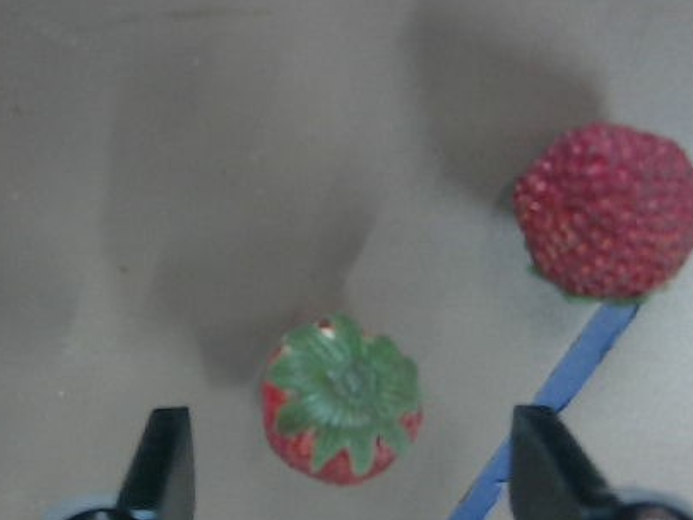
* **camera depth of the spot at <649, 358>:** 19 cm
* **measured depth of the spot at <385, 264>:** 16 cm
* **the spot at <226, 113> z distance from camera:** 14 cm
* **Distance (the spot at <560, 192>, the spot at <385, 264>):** 4 cm
